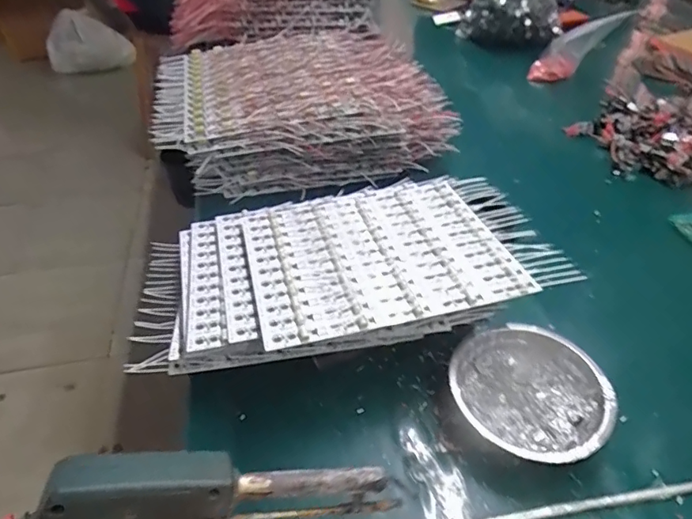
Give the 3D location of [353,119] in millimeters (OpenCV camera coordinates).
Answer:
(9, -174, 629)

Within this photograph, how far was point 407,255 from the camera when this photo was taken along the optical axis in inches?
18.36

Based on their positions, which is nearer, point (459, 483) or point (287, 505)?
point (287, 505)

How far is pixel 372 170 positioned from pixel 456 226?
0.233 meters

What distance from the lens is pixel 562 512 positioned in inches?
14.71

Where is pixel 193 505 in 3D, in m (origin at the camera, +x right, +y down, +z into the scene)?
(-0.070, 0.114, 0.233)

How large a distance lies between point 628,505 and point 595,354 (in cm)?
15.9

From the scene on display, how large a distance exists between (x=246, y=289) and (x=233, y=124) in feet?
0.848

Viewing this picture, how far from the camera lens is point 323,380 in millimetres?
454

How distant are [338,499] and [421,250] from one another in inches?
10.00

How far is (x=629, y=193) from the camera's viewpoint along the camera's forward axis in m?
0.678

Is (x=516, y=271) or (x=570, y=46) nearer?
(x=516, y=271)

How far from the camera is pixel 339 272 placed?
17.56 inches

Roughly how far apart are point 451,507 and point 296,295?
0.662 ft

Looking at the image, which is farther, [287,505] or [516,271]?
[516,271]

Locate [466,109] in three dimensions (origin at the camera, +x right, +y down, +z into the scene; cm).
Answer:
(29.8, -37.1, 125.0)

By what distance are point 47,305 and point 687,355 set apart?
5.385ft

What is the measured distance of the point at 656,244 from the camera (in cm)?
59.1

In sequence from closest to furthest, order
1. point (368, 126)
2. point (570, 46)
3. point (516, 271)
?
point (516, 271)
point (368, 126)
point (570, 46)

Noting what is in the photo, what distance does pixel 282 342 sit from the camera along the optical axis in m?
0.386

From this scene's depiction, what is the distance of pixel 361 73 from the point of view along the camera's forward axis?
693mm

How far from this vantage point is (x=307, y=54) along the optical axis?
73.2 centimetres

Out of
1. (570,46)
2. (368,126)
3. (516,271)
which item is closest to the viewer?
(516,271)
